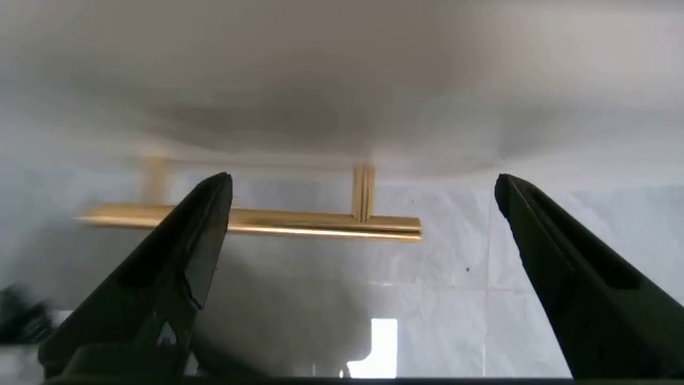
the spot at pixel (478, 221) camera depth = 23.8 in
distance from camera to the spot at pixel (493, 213) = 23.6 in
dist the spot at pixel (393, 347) to the spot at pixel (416, 348) = 1.5 in
the spot at pixel (382, 271) distance to camera = 23.7 in
